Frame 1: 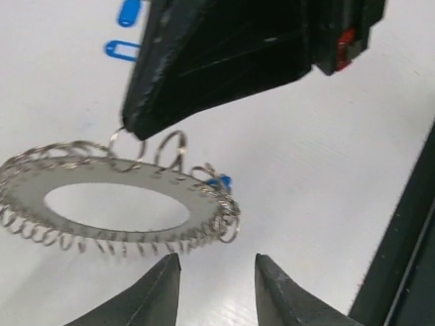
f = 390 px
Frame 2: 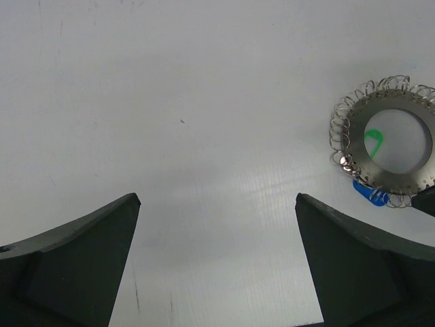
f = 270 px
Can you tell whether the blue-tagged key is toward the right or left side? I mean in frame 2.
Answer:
right
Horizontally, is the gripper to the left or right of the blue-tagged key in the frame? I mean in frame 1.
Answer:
right
